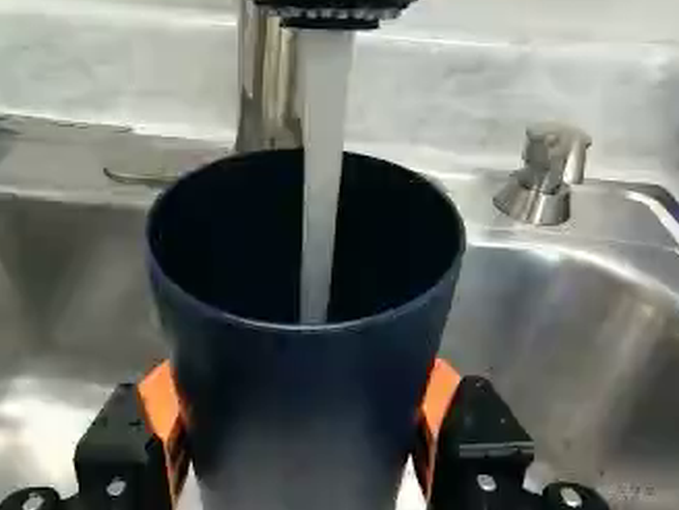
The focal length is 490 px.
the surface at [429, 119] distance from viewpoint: 0.429 m
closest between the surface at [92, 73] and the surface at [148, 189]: The surface at [148, 189]
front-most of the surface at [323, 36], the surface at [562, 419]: The surface at [323, 36]
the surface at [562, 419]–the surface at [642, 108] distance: 0.253 m
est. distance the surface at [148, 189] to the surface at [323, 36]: 0.271 m
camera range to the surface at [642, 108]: 0.418 m
